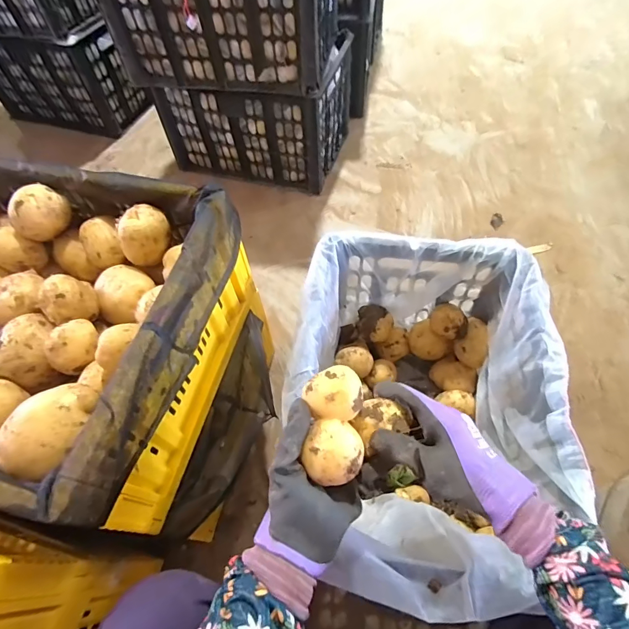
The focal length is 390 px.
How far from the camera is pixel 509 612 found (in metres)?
0.37

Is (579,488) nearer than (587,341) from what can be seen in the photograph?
Yes

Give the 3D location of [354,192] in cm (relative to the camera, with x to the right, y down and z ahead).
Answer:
(11.3, -34.9, 111.1)

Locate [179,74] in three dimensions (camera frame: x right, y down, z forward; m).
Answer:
(-0.316, -0.565, 0.924)

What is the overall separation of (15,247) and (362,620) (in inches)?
29.75

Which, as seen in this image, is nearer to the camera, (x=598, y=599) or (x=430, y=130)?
(x=598, y=599)

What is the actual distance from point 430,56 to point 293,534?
66.14 inches

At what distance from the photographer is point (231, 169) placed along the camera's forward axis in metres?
1.15

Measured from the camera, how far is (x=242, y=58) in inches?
33.71

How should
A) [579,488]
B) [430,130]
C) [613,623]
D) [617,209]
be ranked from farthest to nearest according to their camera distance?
[430,130], [617,209], [579,488], [613,623]

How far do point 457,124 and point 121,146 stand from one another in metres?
1.09

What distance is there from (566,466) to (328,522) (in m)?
0.32

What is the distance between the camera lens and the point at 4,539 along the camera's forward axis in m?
0.45

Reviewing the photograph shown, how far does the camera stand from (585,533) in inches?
11.31

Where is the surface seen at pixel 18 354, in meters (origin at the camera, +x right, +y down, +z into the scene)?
(-0.344, 0.046, 0.456)

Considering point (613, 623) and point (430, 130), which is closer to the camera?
point (613, 623)

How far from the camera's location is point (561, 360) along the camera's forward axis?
20.49 inches

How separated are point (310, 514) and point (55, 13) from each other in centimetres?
136.3

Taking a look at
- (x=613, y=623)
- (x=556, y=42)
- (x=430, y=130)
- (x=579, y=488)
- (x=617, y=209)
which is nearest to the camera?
(x=613, y=623)

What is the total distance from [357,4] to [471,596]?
130.9cm

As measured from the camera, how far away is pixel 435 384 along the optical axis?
2.570 feet

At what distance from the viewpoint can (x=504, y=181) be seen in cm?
112.7

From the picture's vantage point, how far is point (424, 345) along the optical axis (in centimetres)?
76.0
